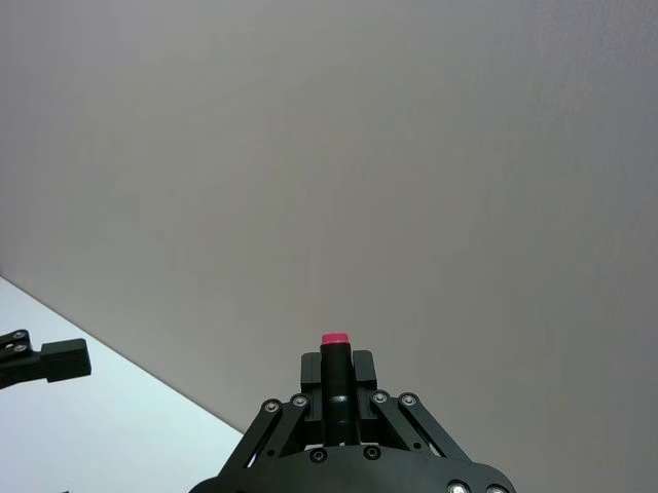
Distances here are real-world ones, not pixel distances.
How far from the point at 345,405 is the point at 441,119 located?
0.19 m

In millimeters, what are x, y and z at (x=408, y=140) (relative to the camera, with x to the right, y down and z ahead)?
(55, -72, 272)

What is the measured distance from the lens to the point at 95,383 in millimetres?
445

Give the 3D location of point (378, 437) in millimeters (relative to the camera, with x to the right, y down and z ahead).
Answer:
(17, 63, 133)

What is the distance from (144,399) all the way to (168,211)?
202mm

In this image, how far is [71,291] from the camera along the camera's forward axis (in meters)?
0.58

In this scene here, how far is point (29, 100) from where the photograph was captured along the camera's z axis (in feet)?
1.89

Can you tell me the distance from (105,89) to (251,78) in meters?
0.23

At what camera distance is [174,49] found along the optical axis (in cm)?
38.9

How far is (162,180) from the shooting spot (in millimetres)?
425

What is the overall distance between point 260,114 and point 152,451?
316 mm

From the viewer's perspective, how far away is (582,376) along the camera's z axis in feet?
0.76

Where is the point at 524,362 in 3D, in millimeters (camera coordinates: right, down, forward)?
(123, 72, 250)

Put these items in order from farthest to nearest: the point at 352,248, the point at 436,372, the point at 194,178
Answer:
the point at 194,178, the point at 352,248, the point at 436,372

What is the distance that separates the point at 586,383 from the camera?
0.760ft

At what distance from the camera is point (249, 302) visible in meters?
0.38

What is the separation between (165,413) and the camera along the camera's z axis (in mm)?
411

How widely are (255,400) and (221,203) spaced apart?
19.2cm

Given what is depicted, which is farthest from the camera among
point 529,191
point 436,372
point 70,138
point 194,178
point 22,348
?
point 70,138

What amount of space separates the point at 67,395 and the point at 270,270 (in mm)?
271

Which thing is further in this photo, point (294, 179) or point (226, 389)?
point (226, 389)

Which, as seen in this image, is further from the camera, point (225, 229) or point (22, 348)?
point (225, 229)

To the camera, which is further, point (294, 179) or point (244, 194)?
point (244, 194)
